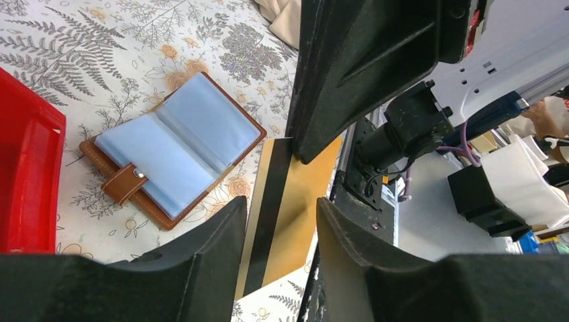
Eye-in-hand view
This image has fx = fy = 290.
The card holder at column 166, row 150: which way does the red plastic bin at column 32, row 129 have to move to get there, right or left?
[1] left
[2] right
2
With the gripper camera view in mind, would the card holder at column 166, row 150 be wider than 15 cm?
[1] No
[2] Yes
1
